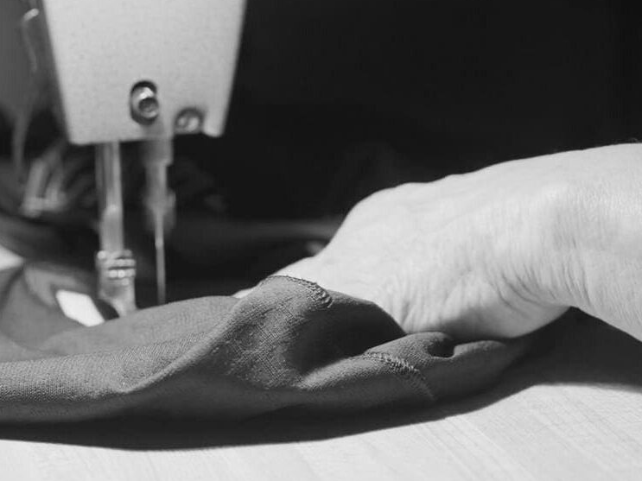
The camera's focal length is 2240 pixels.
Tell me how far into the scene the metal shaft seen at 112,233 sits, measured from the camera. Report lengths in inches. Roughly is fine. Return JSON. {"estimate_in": 31}
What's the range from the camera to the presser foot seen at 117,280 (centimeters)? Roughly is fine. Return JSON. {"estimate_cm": 78}
